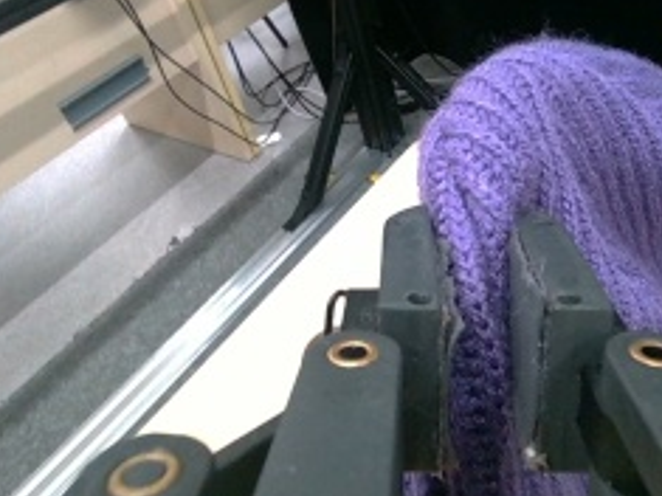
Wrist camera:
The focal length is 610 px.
The knit at (483, 308) has a depth from the camera of 9.0 cm.
The distance between the lens and the surface at (460, 342) is 9.1 cm.
From the viewpoint of this photo, the purple beanie at (595, 181) is 12.7 cm away.
As far as I can tell, the surface at (643, 18) is 112.4 cm from the camera.
Measured from the camera, the surface at (156, 207) is 167.9 cm away.
The distance between the camera and the surface at (336, 246) comes out to 52.2 cm.
